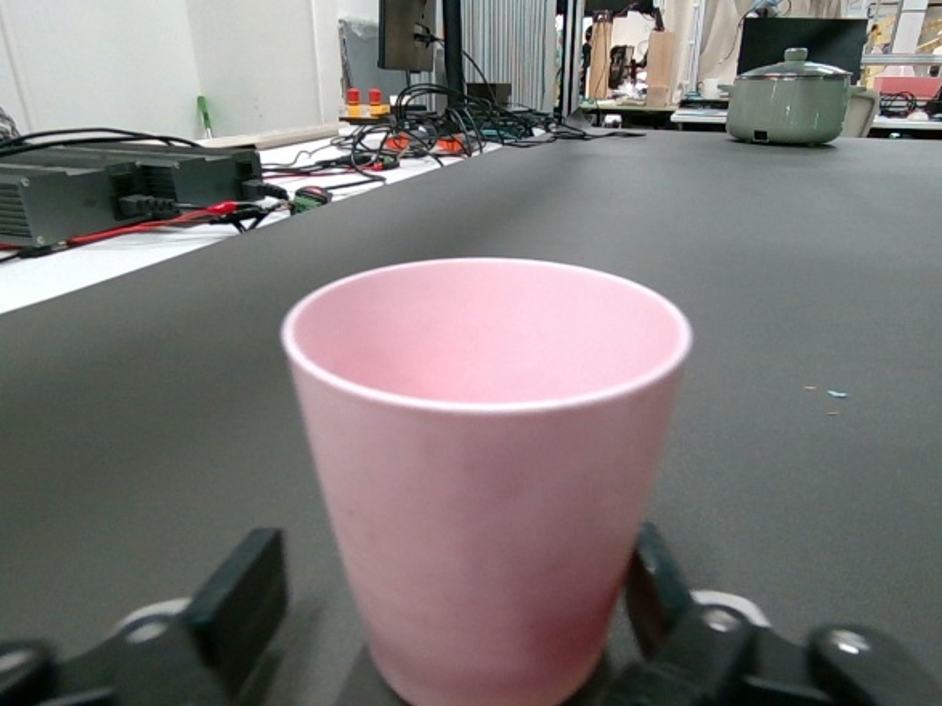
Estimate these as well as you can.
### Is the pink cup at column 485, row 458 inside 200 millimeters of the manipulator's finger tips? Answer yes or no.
yes

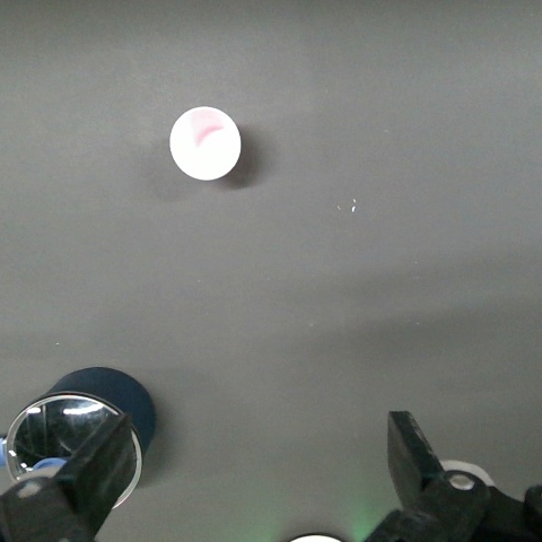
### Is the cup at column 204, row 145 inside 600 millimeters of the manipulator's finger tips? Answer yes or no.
yes

